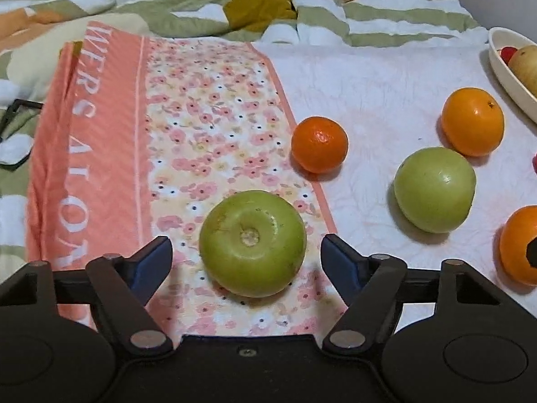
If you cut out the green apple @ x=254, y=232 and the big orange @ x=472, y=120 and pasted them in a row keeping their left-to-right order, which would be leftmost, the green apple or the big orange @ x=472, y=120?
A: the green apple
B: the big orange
A: the green apple
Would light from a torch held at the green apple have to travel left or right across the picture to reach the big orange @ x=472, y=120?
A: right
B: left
A: right
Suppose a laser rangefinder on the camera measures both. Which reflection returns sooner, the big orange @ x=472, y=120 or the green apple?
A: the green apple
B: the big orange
A: the green apple
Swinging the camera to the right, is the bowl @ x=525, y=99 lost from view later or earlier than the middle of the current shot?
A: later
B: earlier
A: later
